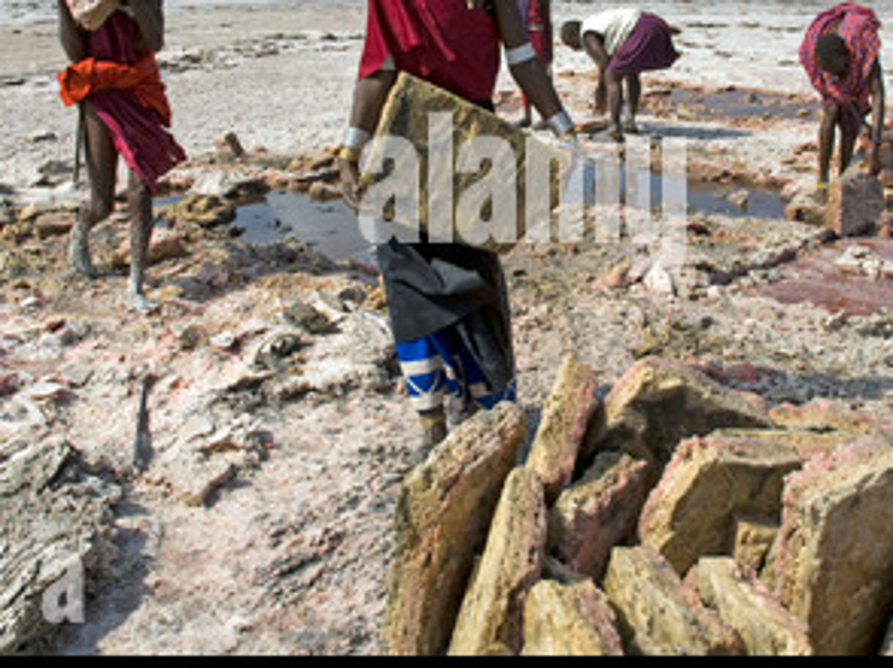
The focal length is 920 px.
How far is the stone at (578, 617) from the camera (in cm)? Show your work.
Edge pixels: (523, 617), (615, 617)
Actual span ~ 20.1 cm
Span in pixels = 615 - 523 = 92 px
Distance from the camera = focal length * actual span / span in pixels = 920 * 20.1 / 92 = 201.0 cm
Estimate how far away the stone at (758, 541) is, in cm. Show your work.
Edge pixels: (754, 517), (754, 572)
Actual span ~ 14.8 cm
Span in pixels = 572 - 517 = 55 px
Distance from the camera = focal length * actual span / span in pixels = 920 * 14.8 / 55 = 247.6 cm
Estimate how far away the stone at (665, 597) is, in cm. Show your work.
Edge pixels: (616, 547), (719, 655)
Actual span ~ 34.0 cm
Span in pixels = sqrt((719 - 616)**2 + (655 - 547)**2) = 149 px
Distance from the camera = focal length * actual span / span in pixels = 920 * 34.0 / 149 = 209.9 cm
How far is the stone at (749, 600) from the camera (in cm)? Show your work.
Edge pixels: (700, 558), (804, 656)
Actual span ~ 32.7 cm
Span in pixels = sqrt((804 - 700)**2 + (656 - 558)**2) = 143 px
Distance from the camera = focal length * actual span / span in pixels = 920 * 32.7 / 143 = 210.4 cm
